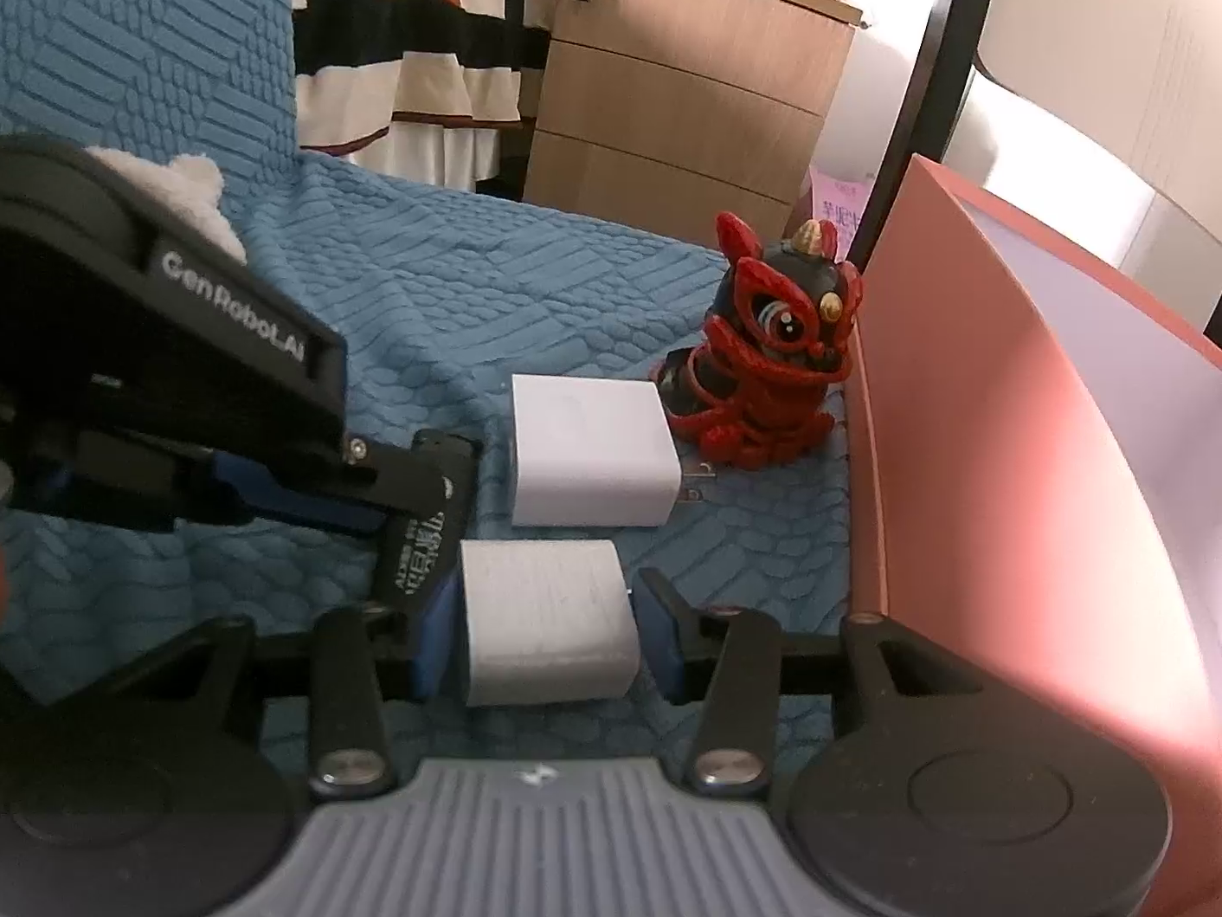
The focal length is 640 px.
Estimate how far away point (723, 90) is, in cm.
76.9
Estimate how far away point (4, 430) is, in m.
0.088
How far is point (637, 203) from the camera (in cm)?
92.5
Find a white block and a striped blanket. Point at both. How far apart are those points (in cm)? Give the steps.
White block: pixel (596, 457), depth ~ 19.7 cm
Striped blanket: pixel (418, 23), depth ~ 56.7 cm
Offset across the image ~ 46.5 cm
Depth offset = 56.7 - 19.7 = 37.0 cm
Total distance = sqrt(offset across the image**2 + depth offset**2) = sqrt(46.5**2 + 37.0**2) = 59.4 cm
